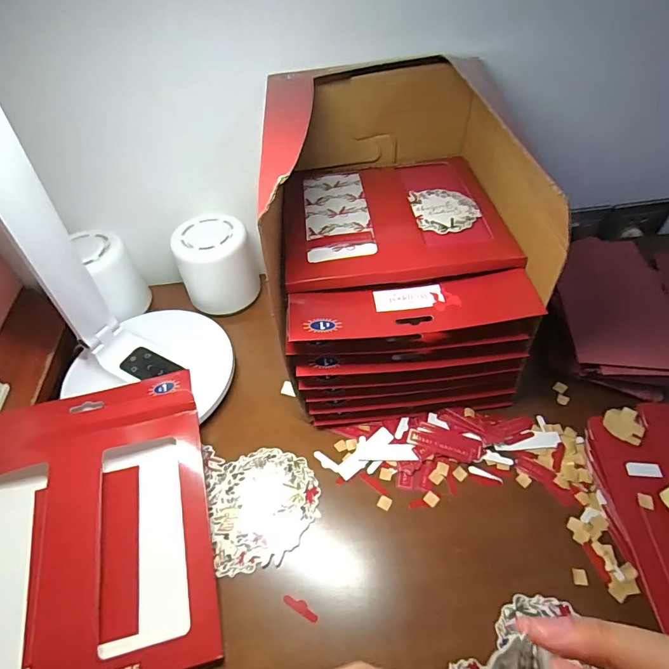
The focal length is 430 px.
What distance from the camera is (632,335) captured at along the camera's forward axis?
400 mm

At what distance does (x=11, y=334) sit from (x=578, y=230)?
0.709 metres

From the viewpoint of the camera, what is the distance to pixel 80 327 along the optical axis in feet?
1.311

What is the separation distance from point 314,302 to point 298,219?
3.87 inches

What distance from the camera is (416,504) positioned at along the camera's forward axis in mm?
362

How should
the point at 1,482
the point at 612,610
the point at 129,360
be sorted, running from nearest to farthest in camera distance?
the point at 612,610
the point at 1,482
the point at 129,360

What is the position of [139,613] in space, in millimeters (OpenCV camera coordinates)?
(-140, 200, 307)

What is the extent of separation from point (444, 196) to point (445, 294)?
0.113 m

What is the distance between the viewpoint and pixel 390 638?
1.002 feet

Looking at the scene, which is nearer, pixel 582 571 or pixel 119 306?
pixel 582 571

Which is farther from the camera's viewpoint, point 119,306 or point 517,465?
point 119,306

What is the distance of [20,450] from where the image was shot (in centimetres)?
38.6

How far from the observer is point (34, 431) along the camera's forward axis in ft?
1.306

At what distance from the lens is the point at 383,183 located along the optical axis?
1.388 ft

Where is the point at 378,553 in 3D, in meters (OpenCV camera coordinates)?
(0.035, 0.174, 0.339)

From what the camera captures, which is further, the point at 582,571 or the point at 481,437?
the point at 481,437

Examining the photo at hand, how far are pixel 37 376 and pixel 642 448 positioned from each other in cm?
57.8

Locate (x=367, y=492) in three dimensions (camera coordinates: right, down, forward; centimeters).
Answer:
(2.8, 13.6, 37.0)

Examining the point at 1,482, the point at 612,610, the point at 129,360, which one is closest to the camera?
the point at 612,610

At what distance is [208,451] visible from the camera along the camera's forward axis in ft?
1.295

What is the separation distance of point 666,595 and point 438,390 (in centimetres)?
21.0

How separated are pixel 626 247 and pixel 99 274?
1.864ft

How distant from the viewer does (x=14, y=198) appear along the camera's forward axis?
30.3 cm
